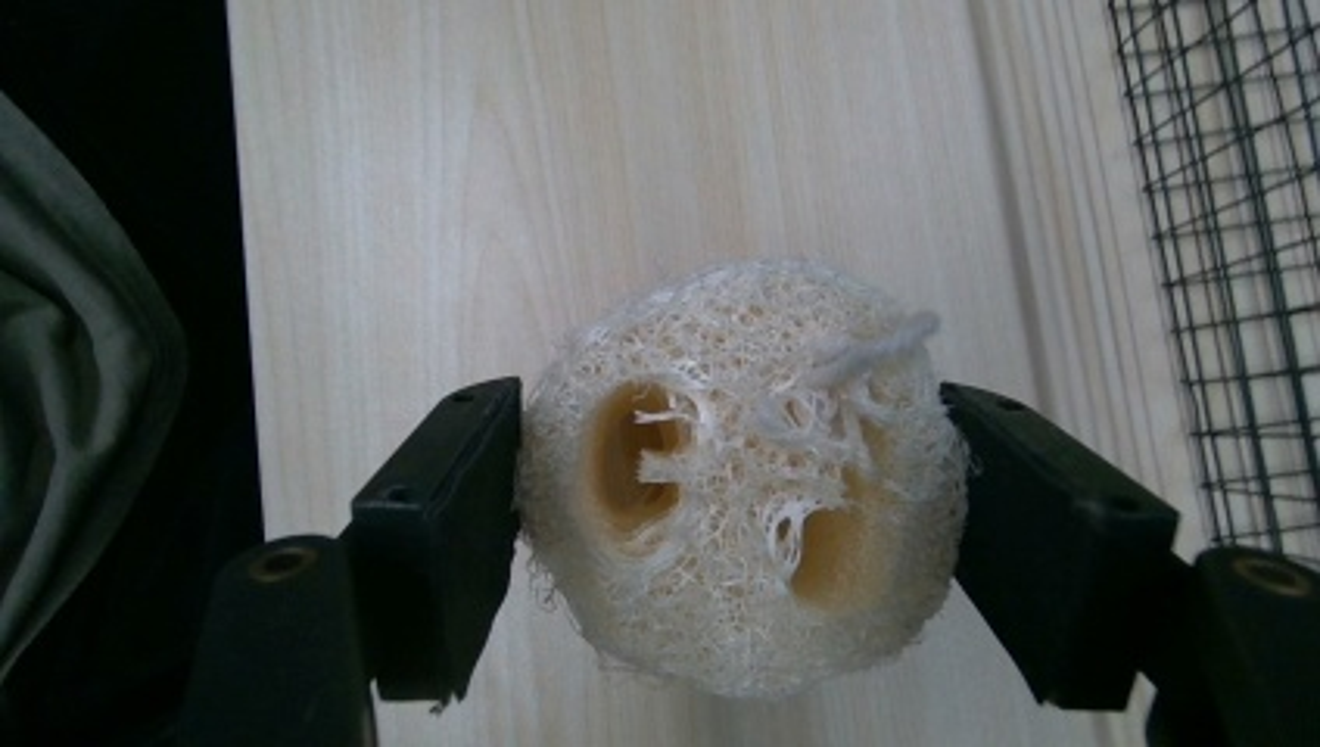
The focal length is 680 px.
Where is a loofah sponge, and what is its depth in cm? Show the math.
Location: (745, 505)
Edges: (528, 529), (956, 435)
Apparent size = sqrt((956 - 528)**2 + (529 - 435)**2) = 438 px
Actual size ~ 5.8 cm
Distance from the camera = focal length * actual size / apparent size = 680 * 5.8 / 438 = 9.0 cm
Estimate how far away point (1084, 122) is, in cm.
18.5
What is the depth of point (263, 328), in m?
0.183
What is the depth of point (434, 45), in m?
0.191
